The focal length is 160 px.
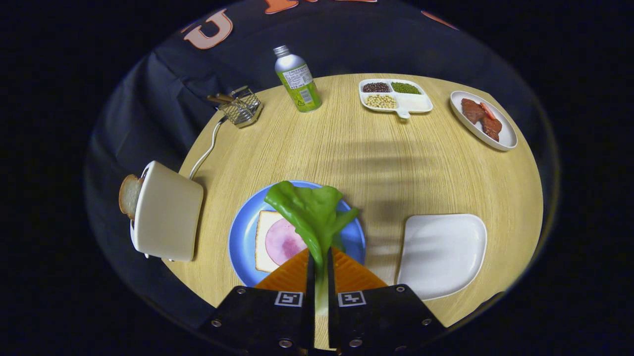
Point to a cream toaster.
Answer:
(166, 212)

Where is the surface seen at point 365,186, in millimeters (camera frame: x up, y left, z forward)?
(-3, -66, 239)

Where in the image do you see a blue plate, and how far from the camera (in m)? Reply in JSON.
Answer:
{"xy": [241, 237], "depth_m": 0.234}

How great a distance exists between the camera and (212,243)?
0.881ft

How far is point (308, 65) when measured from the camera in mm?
442

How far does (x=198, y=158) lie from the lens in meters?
0.432

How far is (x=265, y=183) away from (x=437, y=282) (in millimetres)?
344

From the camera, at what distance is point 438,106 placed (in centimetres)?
25.5

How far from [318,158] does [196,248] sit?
1.233 ft

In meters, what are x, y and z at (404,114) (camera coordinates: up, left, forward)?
(0.145, -0.150, 0.243)

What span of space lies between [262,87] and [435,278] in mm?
934

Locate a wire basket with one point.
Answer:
(241, 106)

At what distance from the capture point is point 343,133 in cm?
29.4

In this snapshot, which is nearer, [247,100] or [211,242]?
[211,242]

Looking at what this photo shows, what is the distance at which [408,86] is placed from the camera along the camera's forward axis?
286 mm

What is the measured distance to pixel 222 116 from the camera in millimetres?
510

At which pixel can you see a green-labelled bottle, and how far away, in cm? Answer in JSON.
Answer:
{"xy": [297, 81], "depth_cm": 25.8}

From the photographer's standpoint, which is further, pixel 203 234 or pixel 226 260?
pixel 203 234

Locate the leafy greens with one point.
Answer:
[309, 210]

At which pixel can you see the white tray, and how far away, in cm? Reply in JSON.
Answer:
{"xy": [441, 254], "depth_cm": 15.1}

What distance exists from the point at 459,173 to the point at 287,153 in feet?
1.053

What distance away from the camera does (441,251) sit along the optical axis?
0.501 ft
